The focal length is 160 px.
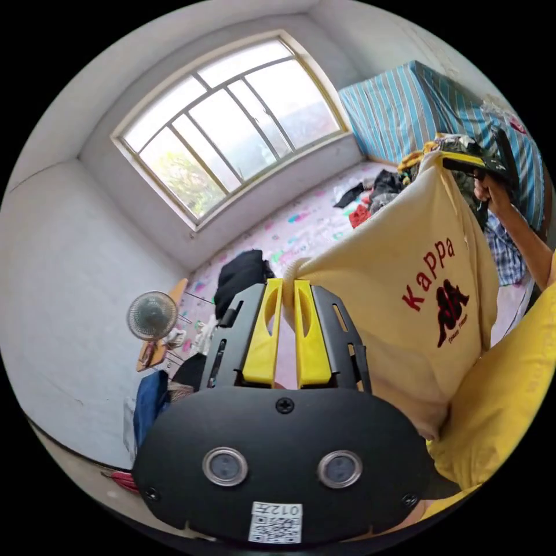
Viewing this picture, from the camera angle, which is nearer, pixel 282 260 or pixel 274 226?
pixel 282 260

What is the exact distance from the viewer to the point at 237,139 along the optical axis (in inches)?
67.27

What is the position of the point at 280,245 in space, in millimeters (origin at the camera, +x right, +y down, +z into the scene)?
(-5, -395, 1706)

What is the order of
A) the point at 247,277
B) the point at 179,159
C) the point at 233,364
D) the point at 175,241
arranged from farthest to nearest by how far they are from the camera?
1. the point at 175,241
2. the point at 179,159
3. the point at 247,277
4. the point at 233,364

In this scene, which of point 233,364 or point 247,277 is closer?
point 233,364

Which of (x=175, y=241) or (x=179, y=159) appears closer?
(x=179, y=159)

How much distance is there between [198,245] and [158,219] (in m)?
0.80

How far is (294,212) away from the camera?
6.619 ft

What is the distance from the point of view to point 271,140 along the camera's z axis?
1.84 m

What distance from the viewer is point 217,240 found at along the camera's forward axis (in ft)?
8.28

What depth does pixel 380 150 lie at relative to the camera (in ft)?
4.88

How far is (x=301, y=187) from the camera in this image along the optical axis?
7.234 feet

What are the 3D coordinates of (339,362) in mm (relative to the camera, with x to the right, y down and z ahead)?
(27, 36, 66)

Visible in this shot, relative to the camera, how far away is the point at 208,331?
1.25m

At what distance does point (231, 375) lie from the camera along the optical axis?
0.06 m

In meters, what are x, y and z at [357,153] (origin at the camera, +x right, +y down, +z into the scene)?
(1.222, -2.058, 1.937)

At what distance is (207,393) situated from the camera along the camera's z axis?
49 millimetres

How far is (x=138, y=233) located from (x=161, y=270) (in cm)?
75.2

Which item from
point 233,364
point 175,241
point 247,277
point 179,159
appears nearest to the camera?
point 233,364

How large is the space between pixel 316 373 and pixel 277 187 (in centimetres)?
251.6

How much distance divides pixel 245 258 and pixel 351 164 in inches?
90.10

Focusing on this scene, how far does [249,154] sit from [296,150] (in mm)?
712

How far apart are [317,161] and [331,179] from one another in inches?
13.69
